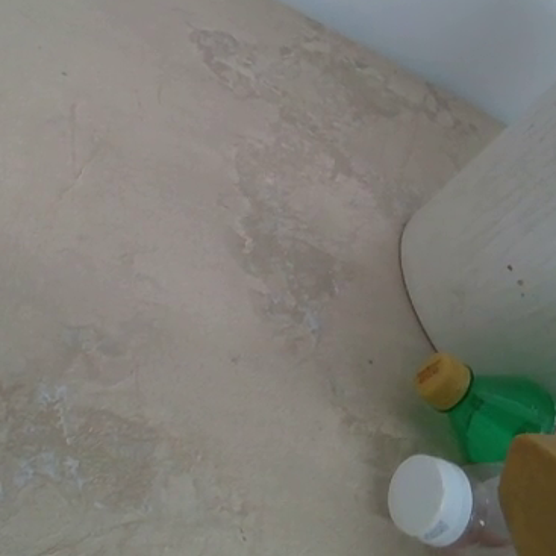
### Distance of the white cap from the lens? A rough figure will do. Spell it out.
Twenty-eight centimetres

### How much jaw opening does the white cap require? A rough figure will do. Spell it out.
Four centimetres

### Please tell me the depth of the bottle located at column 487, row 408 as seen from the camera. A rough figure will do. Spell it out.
Thirty-four centimetres

